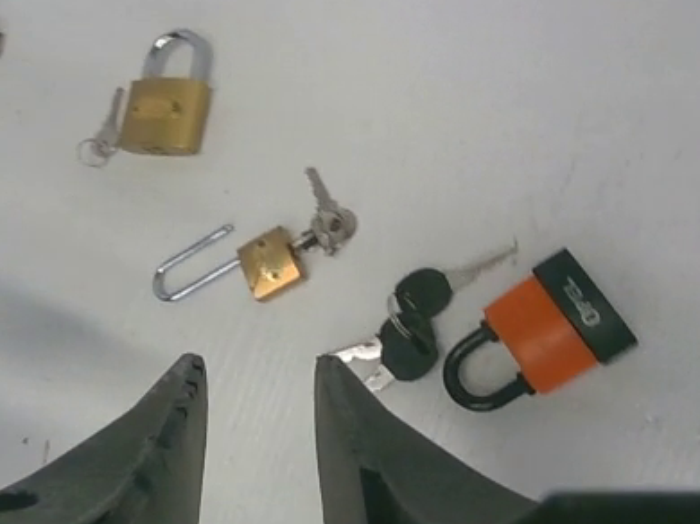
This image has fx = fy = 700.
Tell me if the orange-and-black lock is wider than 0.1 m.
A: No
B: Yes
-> A: No
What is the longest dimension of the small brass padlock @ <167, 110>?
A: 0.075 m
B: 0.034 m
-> A: 0.075 m
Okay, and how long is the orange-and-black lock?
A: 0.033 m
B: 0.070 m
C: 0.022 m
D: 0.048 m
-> B: 0.070 m
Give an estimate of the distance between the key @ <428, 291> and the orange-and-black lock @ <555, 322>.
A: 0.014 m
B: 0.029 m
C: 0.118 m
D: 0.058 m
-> D: 0.058 m
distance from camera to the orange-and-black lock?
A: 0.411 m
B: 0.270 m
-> B: 0.270 m
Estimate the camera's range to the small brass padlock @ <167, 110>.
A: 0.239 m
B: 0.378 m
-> B: 0.378 m
